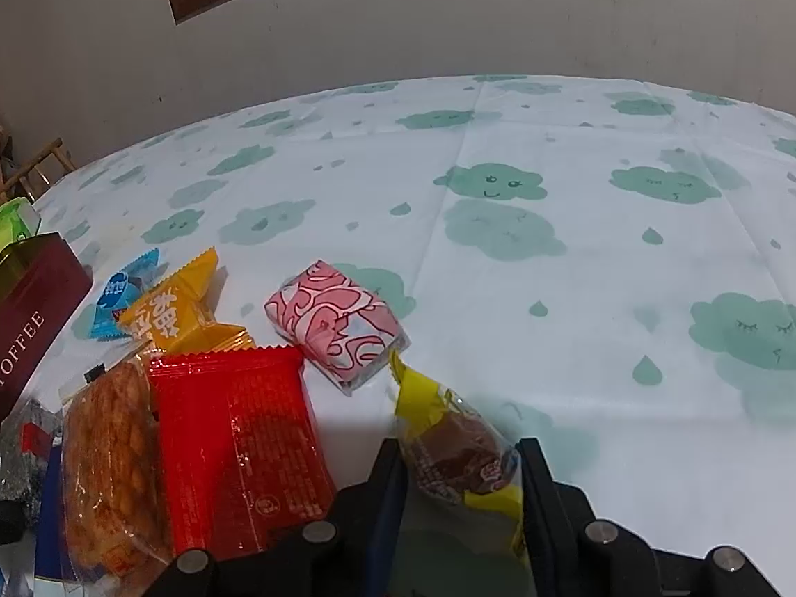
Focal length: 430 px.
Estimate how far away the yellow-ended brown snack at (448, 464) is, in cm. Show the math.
True span ~ 2.4 cm
Edge pixels: (425, 493), (484, 420)
Span in pixels = sqrt((484 - 425)**2 + (493 - 420)**2) = 94 px
Depth = focal length * true span / span in pixels = 430 * 2.4 / 94 = 11.0 cm
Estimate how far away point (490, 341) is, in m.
0.16
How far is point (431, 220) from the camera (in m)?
0.22
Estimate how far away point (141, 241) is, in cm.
26.0
